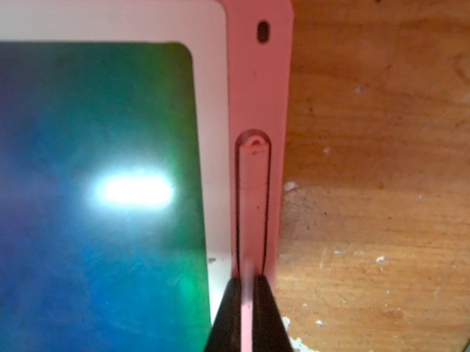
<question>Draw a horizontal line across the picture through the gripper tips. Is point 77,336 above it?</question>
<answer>no</answer>
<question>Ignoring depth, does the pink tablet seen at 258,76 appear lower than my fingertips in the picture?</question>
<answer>no</answer>
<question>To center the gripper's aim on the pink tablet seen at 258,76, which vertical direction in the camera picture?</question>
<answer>up</answer>
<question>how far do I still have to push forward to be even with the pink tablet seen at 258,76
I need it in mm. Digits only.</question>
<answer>7</answer>
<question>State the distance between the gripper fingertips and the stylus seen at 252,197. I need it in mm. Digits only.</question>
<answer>37</answer>
